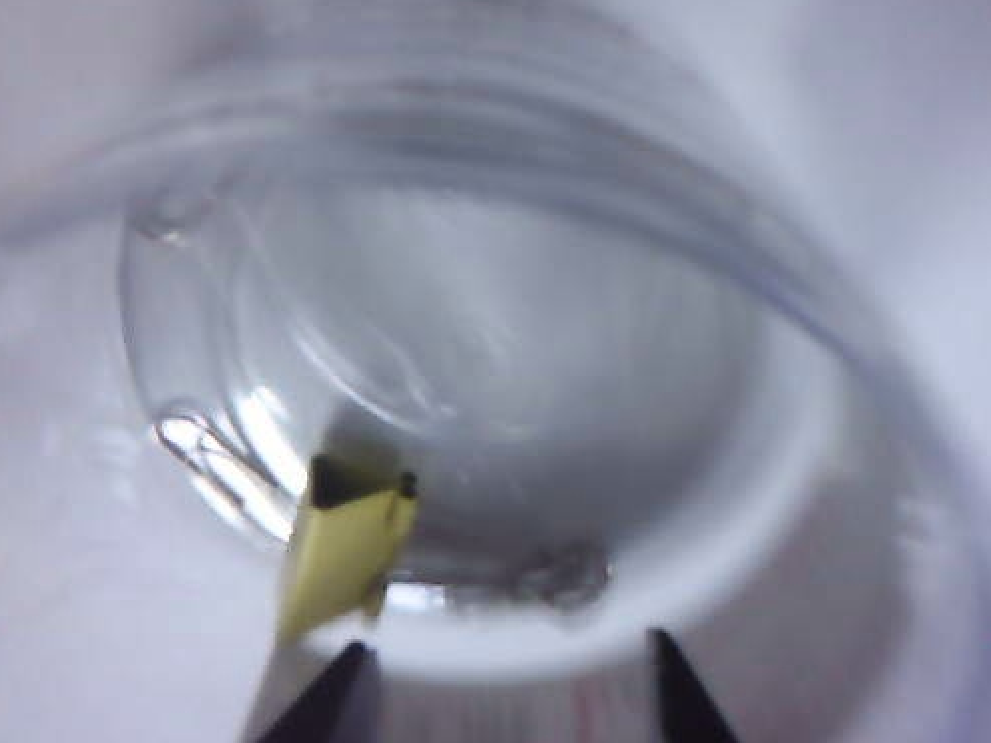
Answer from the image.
[INFO] longest extent of the yellow clip: 2.3 cm
